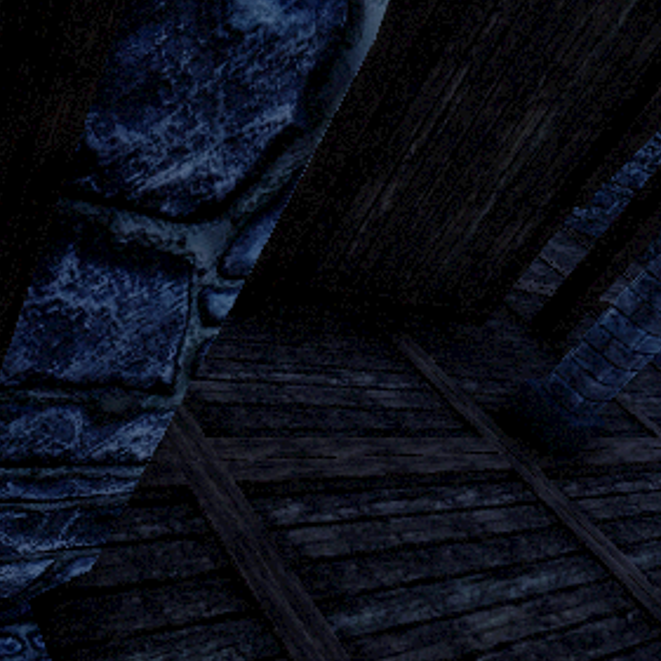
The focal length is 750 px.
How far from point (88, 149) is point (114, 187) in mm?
110

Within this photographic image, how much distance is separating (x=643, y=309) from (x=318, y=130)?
4.65 m

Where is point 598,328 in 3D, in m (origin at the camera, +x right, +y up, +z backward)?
(1.91, -0.05, -6.22)

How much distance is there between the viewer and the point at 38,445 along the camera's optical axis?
6.51 feet

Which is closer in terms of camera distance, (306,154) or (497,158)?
(306,154)

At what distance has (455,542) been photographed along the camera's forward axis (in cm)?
460

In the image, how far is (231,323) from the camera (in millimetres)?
5472

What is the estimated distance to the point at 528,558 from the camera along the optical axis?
489 centimetres

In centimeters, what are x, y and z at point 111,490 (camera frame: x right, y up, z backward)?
(-71, -51, -230)

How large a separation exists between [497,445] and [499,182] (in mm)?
2113

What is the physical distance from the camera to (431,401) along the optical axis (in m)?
6.15

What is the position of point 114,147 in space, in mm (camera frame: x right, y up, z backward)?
(-459, 375, -1600)

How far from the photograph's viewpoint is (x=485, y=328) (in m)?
8.43

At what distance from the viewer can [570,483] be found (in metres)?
6.20

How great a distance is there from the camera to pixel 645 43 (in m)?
6.60

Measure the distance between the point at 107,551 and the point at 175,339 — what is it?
1428mm

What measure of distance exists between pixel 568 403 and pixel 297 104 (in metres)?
4.95

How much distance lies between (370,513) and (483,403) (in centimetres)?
254

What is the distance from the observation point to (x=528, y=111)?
20.7 feet

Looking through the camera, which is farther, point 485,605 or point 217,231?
point 485,605

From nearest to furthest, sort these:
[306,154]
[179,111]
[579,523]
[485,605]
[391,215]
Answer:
[179,111] → [306,154] → [485,605] → [579,523] → [391,215]

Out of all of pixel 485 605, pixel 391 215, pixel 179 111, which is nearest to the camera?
pixel 179 111

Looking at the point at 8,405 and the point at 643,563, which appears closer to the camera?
the point at 8,405
